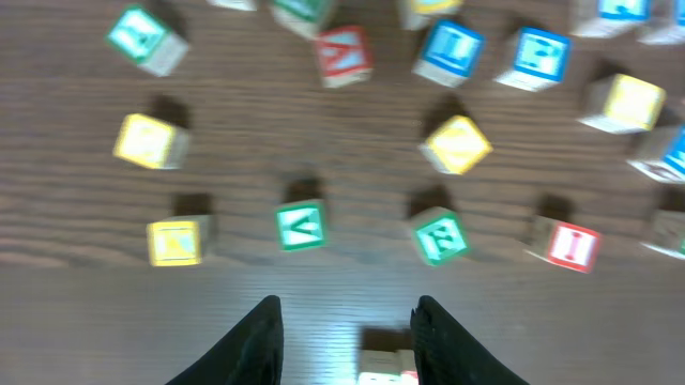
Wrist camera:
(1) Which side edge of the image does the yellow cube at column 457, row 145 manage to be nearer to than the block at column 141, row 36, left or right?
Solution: right
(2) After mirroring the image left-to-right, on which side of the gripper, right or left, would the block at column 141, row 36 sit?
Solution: right
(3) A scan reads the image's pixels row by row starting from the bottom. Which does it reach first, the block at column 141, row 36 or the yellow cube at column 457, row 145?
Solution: the yellow cube
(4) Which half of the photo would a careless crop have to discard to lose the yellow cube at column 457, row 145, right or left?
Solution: right
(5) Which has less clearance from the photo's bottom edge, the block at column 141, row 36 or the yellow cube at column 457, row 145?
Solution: the yellow cube
